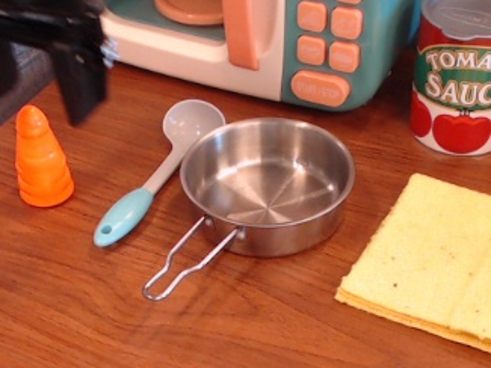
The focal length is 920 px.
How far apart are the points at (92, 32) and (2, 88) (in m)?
0.089
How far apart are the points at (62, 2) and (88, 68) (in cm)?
3.3
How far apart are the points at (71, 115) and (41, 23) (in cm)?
4.6
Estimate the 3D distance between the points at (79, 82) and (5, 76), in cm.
7.2
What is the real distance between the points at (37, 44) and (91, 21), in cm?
4.1
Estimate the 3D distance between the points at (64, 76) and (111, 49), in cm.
2.6
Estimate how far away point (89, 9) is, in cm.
42.4
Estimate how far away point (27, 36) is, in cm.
45.3
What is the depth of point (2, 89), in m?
0.496
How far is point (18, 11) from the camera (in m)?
0.433
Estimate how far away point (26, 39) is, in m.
0.455
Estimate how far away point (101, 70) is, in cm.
46.6
